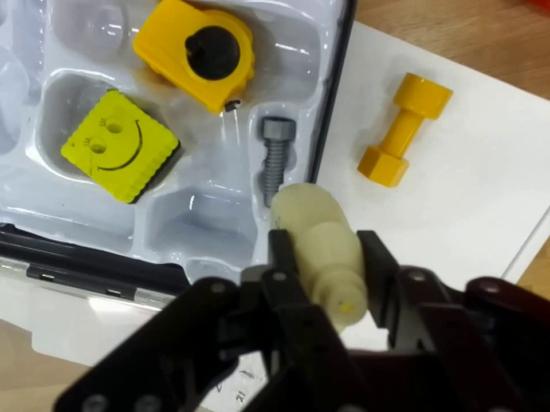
From the camera's point of view, is the yellow tape measure @ column 175, row 46 more than 10 cm away?
[A] No
[B] Yes
[B] Yes
Give me the range from the camera to the smiley yellow sponge @ column 124, row 145.
[A] 38 cm
[B] 24 cm
[B] 24 cm
Looking at this photo, what's the depth of the yellow bolt @ column 401, row 135?
[A] 58 cm
[B] 39 cm
[C] 27 cm
[C] 27 cm
i need the depth for the gray screw @ column 276, row 154
[A] 24 cm
[B] 12 cm
[C] 3 cm
[D] 6 cm
[A] 24 cm
I'm trying to tell which is farther from the camera, the point at column 26, row 392 or the point at column 35, row 234.
[A] the point at column 26, row 392
[B] the point at column 35, row 234
[A] the point at column 26, row 392
Given the point at column 274, row 240 and the point at column 206, row 59, return the one farther from the camera.
[A] the point at column 206, row 59
[B] the point at column 274, row 240
[A] the point at column 206, row 59
Which is the more distant of the point at column 232, row 110 and the point at column 161, row 319?
[A] the point at column 232, row 110
[B] the point at column 161, row 319
[A] the point at column 232, row 110
Estimate depth: the point at column 340, row 20.
[A] 92 cm
[B] 36 cm
[C] 22 cm
[D] 57 cm
[C] 22 cm
